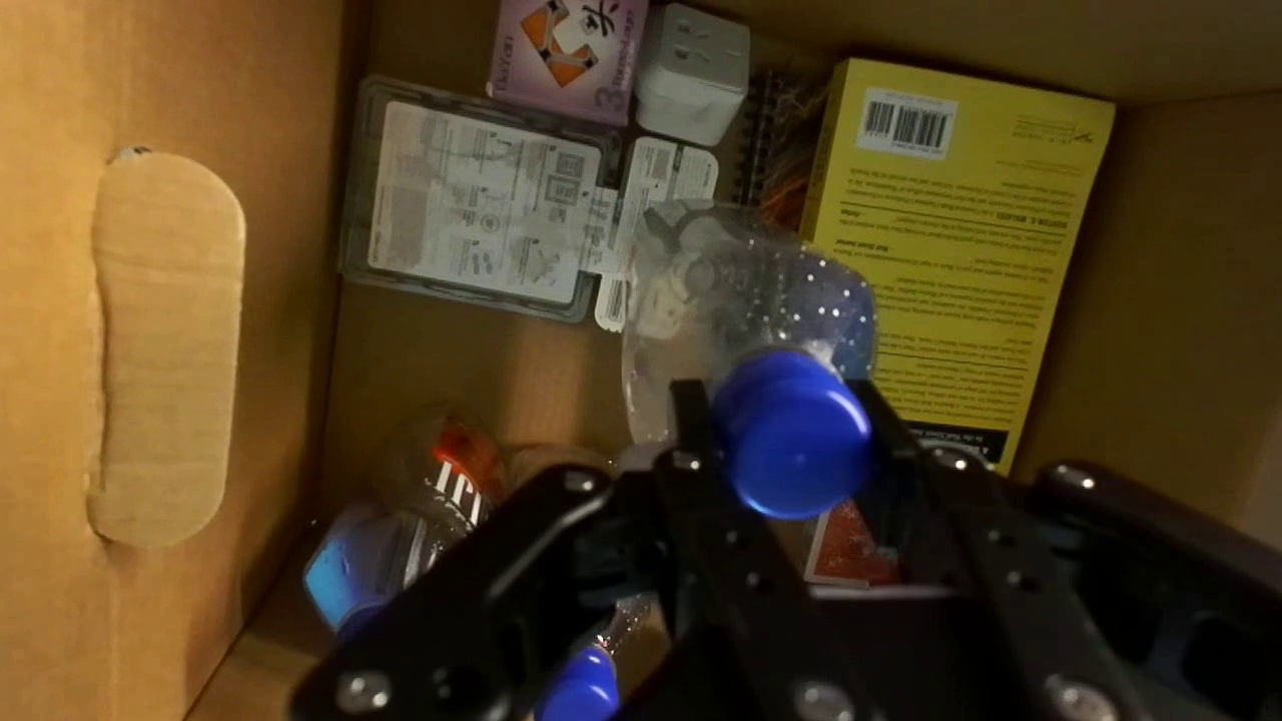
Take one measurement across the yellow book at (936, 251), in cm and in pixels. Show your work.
Physical size ≈ 14.2 cm
Opposite edges: (805, 213), (1059, 288)
Size in pixels = √((1059 − 805)² + (288 − 213)²) = 265 px
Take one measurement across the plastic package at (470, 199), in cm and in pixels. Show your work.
Physical size ≈ 11.4 cm
Opposite edges: (350, 175), (590, 224)
Size in pixels = √((590 − 350)² + (224 − 175)²) = 245 px
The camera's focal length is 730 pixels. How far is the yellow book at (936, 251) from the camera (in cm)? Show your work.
Depth = focal length × physical size ÷ size in pixels = 730 × 14.2 ÷ 265 = 39.1 cm
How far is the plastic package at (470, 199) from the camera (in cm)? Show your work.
Depth = focal length × physical size ÷ size in pixels = 730 × 11.4 ÷ 245 = 34.0 cm
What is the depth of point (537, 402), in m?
0.408
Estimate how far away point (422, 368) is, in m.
0.396
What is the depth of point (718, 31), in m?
0.334
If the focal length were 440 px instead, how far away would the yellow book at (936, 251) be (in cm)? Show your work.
Depth = focal length × physical size ÷ size in pixels = 440 × 14.2 ÷ 265 = 23.6 cm
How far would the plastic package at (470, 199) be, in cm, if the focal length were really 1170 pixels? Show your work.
Depth = focal length × physical size ÷ size in pixels = 1170 × 11.4 ÷ 245 = 54.4 cm
